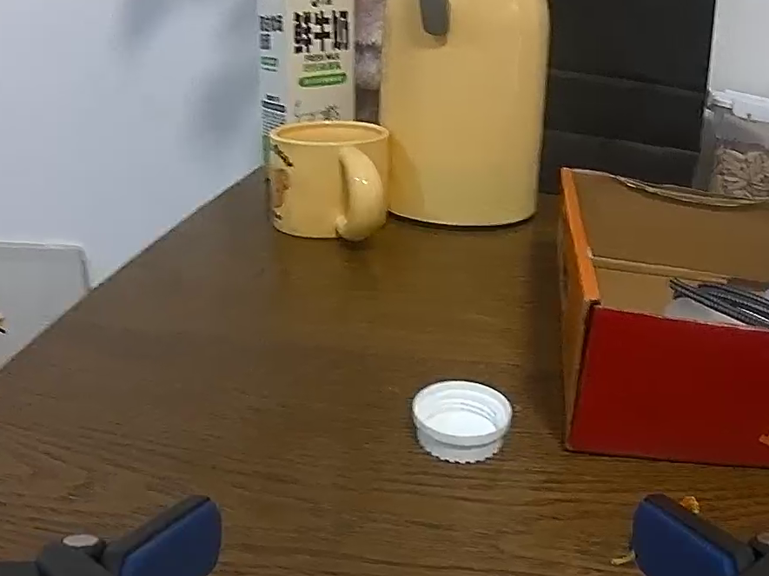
Could a parallel gripper set to 80 millimetres close around the white cap at (459, 417)? Return a boolean.
True
Of the white cap at (459, 417) and the box at (304, 1), which has the smaller depth? Answer in a sentence.
That would be the white cap.
